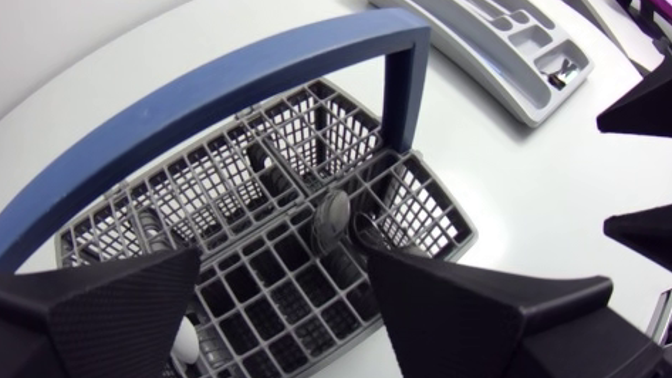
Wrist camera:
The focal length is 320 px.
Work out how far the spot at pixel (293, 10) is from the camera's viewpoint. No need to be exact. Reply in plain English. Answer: Around 458 millimetres.
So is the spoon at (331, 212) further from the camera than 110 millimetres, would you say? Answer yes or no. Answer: yes
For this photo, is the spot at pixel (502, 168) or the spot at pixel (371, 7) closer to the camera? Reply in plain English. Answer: The spot at pixel (502, 168) is the nearer one.
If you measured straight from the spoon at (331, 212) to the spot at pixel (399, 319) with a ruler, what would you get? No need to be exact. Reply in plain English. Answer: Roughly 74 millimetres.
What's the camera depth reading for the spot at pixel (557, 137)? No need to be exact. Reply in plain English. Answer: I'd say 350 millimetres.
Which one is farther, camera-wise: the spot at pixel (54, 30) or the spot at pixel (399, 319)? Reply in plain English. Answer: It's the spot at pixel (54, 30).
